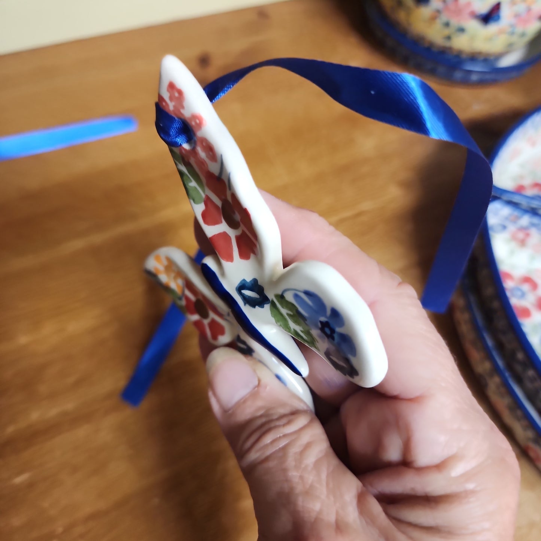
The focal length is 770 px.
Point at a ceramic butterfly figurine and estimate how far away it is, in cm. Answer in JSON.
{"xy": [253, 261], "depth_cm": 20.8}
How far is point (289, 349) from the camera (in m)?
0.23
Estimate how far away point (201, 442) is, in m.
0.28
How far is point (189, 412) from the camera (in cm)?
29.0
